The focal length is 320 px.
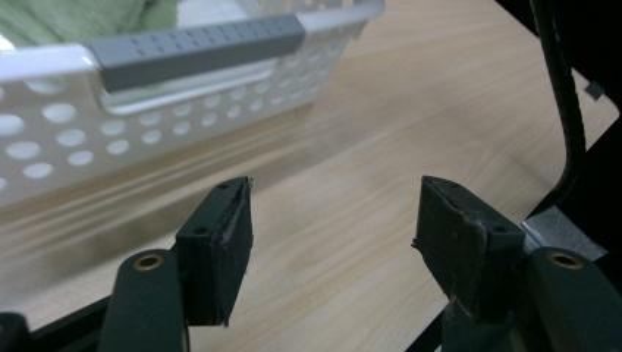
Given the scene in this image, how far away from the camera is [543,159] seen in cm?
30.2

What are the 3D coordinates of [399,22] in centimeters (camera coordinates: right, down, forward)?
(9.6, -16.7, 34.6)

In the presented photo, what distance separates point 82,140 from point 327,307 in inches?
5.19

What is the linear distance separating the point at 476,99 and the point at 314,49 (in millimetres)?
218

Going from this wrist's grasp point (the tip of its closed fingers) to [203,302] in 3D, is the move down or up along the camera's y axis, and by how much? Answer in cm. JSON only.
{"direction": "down", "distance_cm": 2.0}

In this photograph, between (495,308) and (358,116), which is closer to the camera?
(495,308)

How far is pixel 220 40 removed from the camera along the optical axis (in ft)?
0.367

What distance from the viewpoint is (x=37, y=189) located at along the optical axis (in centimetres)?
13.4

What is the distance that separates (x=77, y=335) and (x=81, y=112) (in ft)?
0.273

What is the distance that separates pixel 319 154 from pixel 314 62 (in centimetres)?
5.8

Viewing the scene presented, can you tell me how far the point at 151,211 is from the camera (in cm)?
15.4

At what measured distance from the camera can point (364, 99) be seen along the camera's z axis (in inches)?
10.07

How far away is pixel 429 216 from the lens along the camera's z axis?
0.092m

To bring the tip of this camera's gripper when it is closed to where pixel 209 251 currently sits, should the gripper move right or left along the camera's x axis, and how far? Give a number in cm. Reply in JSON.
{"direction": "left", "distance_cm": 3.1}

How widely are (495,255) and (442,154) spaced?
200mm

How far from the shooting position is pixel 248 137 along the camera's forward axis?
198 millimetres

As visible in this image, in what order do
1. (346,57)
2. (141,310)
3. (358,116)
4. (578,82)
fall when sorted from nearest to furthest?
(141,310) → (358,116) → (346,57) → (578,82)

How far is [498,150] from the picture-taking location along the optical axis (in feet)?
0.931

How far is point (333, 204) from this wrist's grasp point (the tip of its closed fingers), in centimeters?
8.0

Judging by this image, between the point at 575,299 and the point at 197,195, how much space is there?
0.154 m

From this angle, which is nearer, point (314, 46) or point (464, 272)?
point (464, 272)

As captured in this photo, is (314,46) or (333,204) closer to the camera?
(314,46)

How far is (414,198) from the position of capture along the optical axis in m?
0.218

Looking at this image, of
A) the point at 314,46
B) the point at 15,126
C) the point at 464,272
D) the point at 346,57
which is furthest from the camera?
the point at 346,57

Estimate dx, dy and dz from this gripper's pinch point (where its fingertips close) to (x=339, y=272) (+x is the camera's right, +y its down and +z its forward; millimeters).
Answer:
(6, 44, 58)

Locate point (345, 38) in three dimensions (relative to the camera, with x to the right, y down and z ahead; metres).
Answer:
(0.020, -0.080, 0.184)

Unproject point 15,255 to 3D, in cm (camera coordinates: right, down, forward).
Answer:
(-11.9, 3.2, 12.7)
